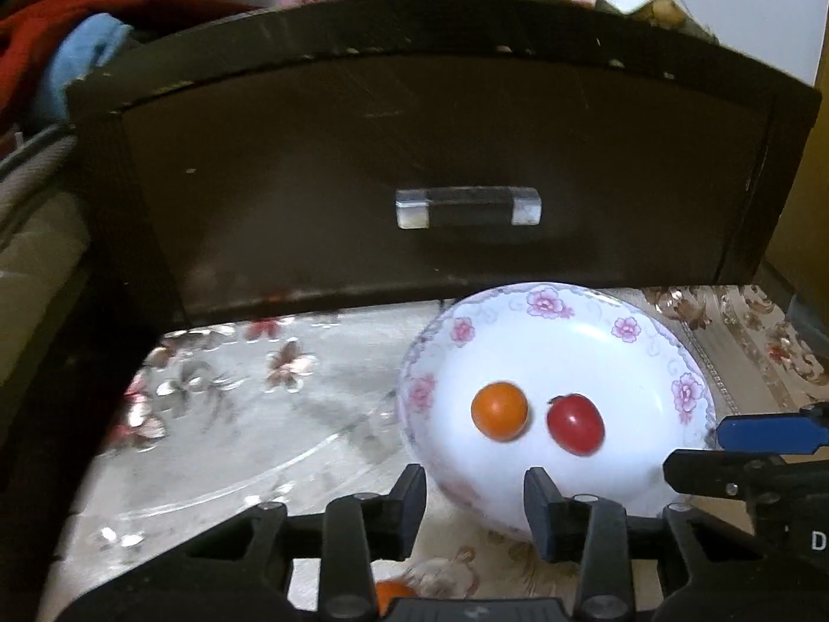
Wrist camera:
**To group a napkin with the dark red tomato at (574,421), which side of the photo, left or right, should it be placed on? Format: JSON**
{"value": "right"}

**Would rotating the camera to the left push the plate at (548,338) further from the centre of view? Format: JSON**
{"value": "yes"}

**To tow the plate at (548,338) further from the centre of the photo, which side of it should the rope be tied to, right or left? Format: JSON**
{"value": "right"}

